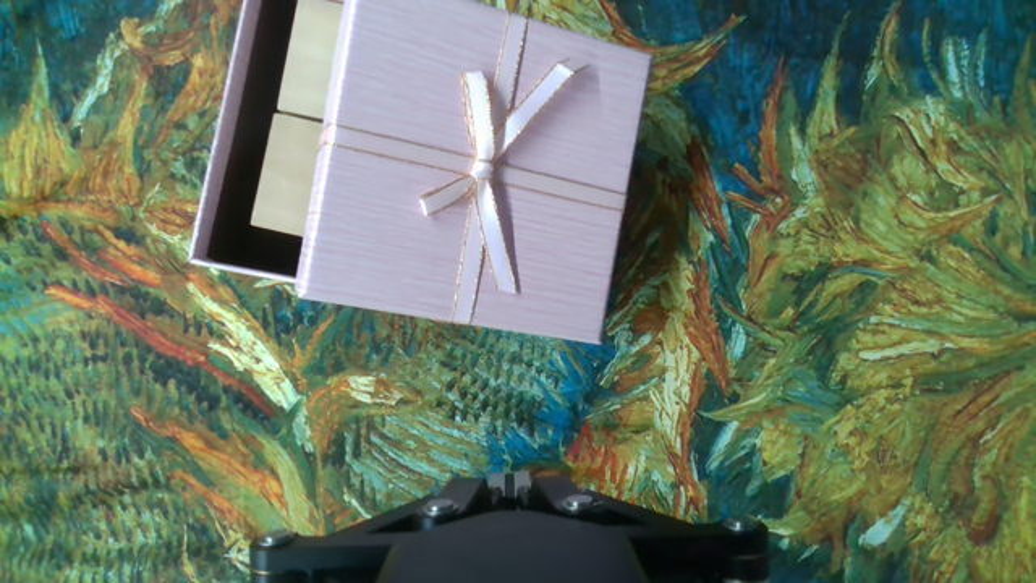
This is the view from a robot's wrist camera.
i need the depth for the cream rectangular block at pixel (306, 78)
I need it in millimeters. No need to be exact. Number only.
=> 368
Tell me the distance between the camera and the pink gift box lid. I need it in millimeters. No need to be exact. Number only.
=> 333
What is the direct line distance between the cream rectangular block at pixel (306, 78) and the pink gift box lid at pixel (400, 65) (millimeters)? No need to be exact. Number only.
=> 64
